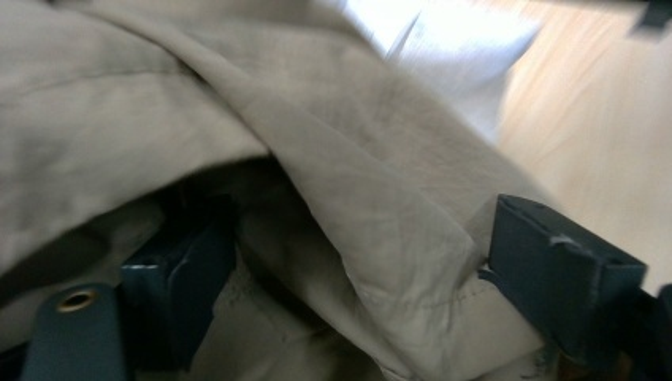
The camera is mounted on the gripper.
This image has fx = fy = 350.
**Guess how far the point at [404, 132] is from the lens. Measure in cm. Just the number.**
10.6

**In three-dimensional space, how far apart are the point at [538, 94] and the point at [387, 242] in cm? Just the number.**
18.7

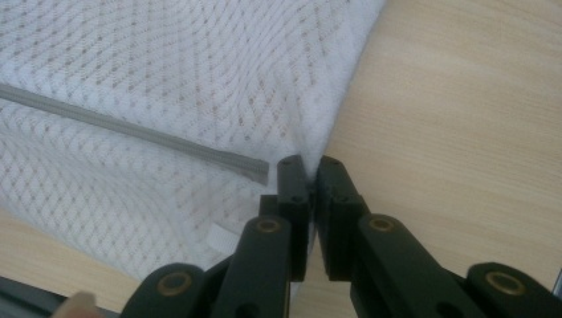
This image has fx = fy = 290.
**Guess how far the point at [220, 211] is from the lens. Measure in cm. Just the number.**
14.3

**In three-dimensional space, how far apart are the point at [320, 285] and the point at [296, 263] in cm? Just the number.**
10.7

